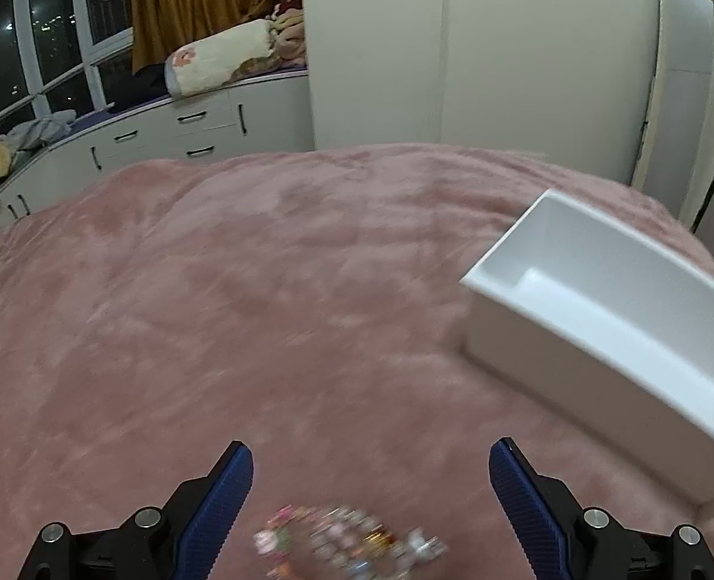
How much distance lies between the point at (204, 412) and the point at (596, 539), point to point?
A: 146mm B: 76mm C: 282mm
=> C
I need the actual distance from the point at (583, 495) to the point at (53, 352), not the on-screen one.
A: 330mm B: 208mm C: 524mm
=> C
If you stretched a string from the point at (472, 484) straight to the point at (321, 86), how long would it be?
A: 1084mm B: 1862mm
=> A
